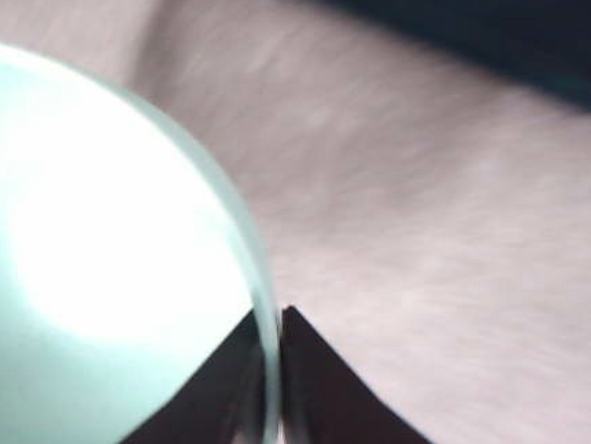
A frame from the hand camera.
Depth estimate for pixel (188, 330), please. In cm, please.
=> About 16.1 centimeters.
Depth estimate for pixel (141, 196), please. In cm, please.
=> About 15.6 centimeters.
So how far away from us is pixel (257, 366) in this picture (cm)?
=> About 10.1 centimeters.
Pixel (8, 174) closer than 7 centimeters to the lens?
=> Nope.
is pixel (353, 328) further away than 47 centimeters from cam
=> Nope.
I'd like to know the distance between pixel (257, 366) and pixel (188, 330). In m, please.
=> About 0.064 meters.
